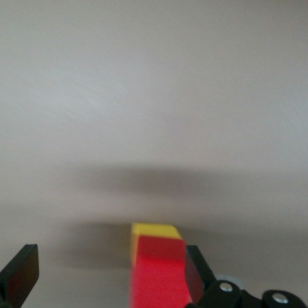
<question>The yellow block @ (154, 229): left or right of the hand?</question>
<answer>Right</answer>
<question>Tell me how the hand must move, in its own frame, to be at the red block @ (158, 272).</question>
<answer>3.7 cm right, then 4.1 cm down, then 4.3 cm forward</answer>
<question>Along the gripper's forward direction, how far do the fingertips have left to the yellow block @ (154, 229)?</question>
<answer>Approx. 12.1 cm</answer>
